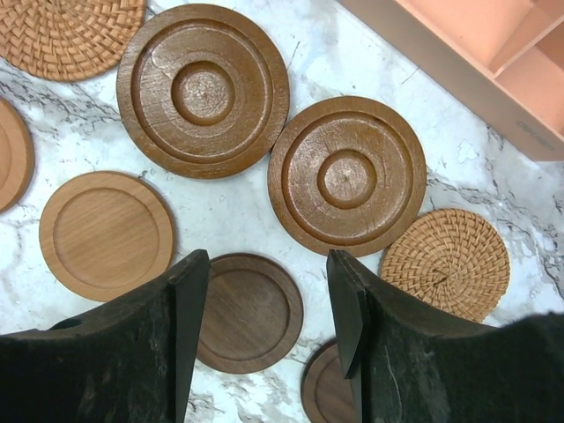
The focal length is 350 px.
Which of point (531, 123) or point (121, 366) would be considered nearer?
point (121, 366)

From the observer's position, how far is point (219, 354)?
24.9cm

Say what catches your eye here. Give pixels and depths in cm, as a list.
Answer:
- plain dark brown wooden coaster [251,312]: 24.7 cm

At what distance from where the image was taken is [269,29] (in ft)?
0.750

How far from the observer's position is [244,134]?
8.93 inches

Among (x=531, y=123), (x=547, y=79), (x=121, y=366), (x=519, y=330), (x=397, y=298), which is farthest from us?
(x=547, y=79)

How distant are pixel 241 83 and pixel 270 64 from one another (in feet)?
0.070

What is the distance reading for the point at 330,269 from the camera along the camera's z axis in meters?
0.141

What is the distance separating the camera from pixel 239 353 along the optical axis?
0.250 meters

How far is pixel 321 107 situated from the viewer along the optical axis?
227 mm

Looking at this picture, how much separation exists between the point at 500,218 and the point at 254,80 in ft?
0.672

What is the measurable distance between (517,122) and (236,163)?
0.185m

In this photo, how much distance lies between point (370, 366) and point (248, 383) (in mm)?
205

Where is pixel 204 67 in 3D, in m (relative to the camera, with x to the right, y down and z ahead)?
(-0.051, -0.094, 0.223)

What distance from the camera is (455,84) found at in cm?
22.9

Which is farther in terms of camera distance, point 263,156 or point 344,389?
point 344,389

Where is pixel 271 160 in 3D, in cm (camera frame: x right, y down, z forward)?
(-0.8, -3.4, 23.0)

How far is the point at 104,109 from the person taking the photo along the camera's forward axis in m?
0.228
